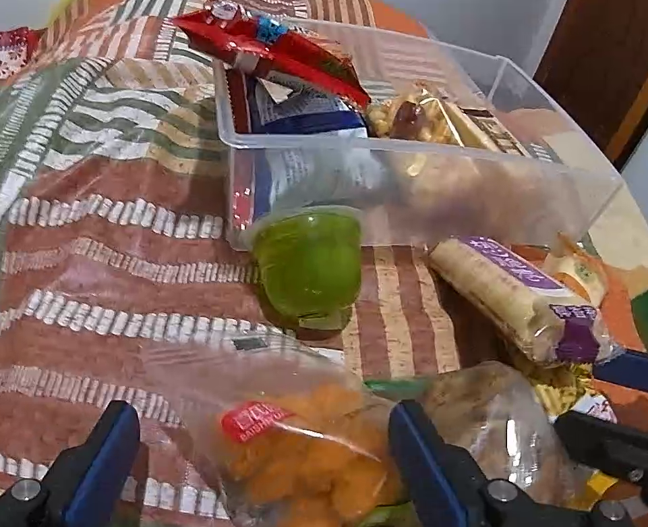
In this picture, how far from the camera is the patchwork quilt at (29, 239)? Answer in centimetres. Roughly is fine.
The depth is 19 centimetres.
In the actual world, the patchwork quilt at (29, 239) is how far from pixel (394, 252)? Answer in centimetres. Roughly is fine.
Close to 20 centimetres.
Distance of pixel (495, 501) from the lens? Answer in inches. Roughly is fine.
That's 3 inches.
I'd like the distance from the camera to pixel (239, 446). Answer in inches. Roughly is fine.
That's 4 inches.
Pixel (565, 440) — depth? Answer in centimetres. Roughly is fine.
It's about 12 centimetres away.
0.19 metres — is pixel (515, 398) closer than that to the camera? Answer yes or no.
yes
